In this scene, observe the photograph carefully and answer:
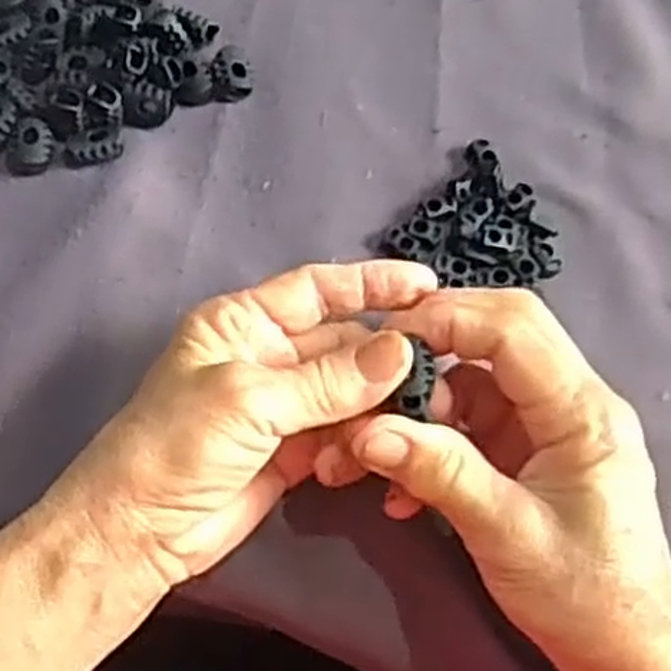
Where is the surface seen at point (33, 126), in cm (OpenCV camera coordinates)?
(-12.0, -8.3, 37.7)

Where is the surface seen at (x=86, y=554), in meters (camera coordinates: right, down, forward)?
(-0.071, 0.062, 0.283)

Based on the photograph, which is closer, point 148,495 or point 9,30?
point 148,495

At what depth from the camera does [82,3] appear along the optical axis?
399mm

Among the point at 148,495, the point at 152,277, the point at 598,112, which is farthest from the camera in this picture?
the point at 598,112

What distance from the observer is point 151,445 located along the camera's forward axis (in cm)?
28.1

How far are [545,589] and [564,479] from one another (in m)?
0.031

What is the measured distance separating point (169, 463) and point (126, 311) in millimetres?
93

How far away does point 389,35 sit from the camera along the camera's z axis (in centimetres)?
41.5

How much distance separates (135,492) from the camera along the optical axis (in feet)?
0.920

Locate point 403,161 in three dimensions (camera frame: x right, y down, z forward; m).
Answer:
(0.027, -0.071, 0.395)

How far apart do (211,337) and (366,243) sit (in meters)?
0.094

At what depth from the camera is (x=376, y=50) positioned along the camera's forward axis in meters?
0.412

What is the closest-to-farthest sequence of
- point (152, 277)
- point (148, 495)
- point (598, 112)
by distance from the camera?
point (148, 495) → point (152, 277) → point (598, 112)

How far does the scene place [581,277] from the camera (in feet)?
1.247

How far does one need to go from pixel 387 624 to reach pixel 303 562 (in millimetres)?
35

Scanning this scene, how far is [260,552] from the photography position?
33.6 centimetres

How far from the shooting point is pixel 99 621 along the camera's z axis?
0.291 metres

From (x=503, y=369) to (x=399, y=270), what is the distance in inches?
2.02

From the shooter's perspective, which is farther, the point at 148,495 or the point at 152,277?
the point at 152,277

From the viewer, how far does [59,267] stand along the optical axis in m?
0.358

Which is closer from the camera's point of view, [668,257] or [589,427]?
[589,427]

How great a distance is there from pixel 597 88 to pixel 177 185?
180 millimetres
